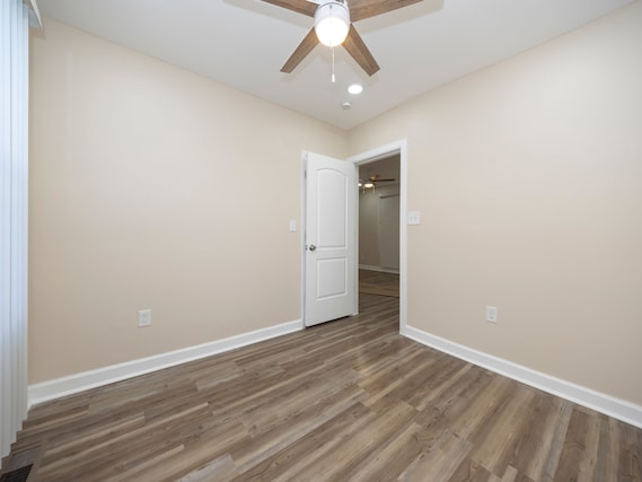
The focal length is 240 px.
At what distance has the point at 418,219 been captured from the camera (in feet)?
8.21

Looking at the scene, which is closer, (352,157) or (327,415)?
(327,415)

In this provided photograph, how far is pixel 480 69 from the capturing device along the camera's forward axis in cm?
204

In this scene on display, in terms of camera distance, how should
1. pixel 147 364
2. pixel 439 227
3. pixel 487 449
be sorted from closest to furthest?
1. pixel 487 449
2. pixel 147 364
3. pixel 439 227

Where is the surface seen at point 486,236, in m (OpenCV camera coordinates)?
(1.40, -0.04, 2.01)

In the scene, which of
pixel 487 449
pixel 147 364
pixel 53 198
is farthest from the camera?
pixel 147 364

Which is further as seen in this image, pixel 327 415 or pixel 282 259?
pixel 282 259

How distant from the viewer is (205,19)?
164 cm

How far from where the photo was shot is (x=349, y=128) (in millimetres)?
3258

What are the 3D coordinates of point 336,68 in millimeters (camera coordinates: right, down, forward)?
(139, -1469, 2059)

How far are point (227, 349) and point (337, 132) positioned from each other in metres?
2.86

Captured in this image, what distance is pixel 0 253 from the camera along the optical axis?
1.15 m

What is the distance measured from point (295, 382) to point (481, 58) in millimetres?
2905

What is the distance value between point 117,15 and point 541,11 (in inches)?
106

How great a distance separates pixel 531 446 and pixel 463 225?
1.53 m

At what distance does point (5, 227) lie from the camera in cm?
118

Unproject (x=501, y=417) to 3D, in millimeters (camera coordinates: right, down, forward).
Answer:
(1093, 1062, 1446)

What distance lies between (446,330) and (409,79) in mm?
2353

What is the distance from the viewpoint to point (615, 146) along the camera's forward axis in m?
1.46

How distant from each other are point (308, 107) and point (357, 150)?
2.72ft

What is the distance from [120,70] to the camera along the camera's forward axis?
186 cm

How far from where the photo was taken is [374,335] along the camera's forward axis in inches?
103

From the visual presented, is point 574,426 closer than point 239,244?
Yes
